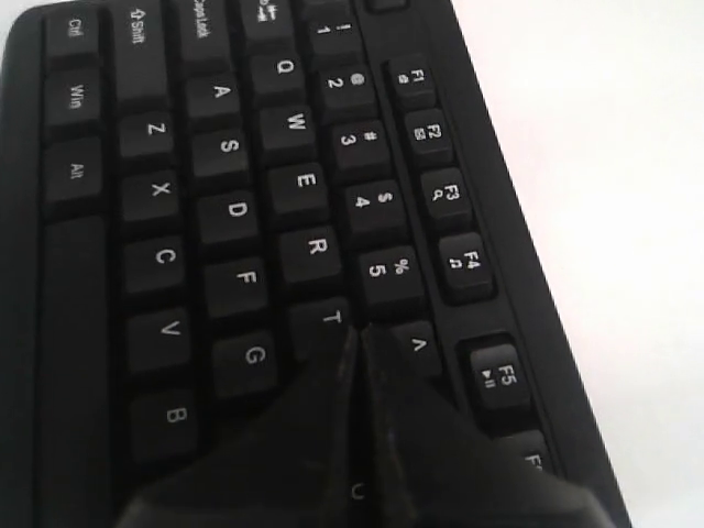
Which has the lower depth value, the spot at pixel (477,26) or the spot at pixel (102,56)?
the spot at pixel (102,56)
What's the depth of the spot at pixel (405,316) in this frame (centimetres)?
13.2 centimeters
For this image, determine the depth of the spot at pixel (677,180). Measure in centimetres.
17.0 centimeters
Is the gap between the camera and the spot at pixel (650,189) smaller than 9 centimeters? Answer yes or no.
no
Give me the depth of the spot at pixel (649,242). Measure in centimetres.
16.2 centimeters
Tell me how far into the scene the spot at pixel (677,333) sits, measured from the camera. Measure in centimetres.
15.2 centimeters
